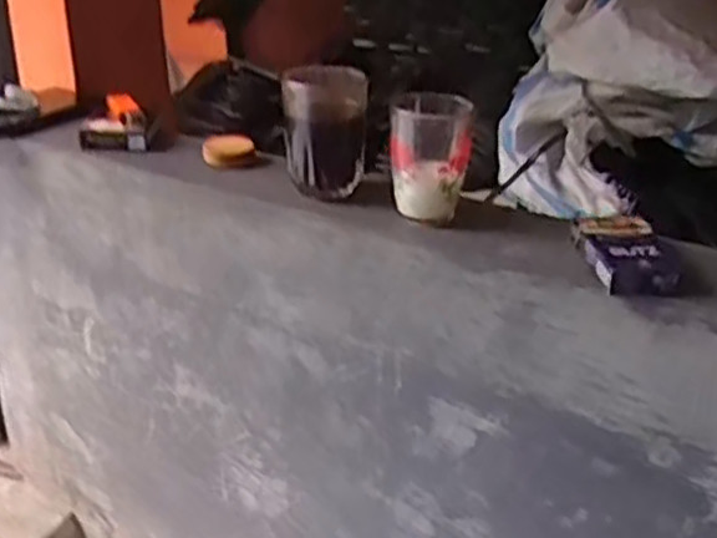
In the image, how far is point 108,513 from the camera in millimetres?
1018

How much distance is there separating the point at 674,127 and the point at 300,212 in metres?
1.27

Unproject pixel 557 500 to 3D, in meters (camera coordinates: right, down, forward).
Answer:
(0.156, 0.182, 0.678)

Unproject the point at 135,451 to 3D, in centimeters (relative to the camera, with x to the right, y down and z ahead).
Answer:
(-24.1, 19.7, 94.8)

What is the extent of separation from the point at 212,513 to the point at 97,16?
26.89 inches

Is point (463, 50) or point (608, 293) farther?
point (463, 50)

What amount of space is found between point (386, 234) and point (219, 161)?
0.650 feet

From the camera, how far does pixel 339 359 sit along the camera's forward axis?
750mm

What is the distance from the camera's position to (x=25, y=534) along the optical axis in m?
1.05

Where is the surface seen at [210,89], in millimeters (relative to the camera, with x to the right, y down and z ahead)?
(-346, -423, 2057)

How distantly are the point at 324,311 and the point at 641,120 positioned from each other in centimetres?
122.9

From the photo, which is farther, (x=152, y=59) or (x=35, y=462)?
(x=152, y=59)

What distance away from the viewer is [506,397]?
0.67 metres

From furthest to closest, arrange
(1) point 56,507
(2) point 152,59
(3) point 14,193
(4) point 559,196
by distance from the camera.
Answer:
(4) point 559,196
(2) point 152,59
(1) point 56,507
(3) point 14,193

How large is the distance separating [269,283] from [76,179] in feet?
0.74

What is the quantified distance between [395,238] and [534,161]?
43.87 inches

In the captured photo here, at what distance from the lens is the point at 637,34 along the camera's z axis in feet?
5.76

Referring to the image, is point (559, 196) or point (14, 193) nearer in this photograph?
point (14, 193)

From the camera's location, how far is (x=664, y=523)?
642 millimetres

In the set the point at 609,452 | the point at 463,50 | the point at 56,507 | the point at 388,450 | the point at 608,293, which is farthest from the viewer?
the point at 463,50

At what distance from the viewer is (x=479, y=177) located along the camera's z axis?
6.355 feet

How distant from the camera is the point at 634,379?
0.61 m

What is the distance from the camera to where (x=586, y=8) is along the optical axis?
1897mm
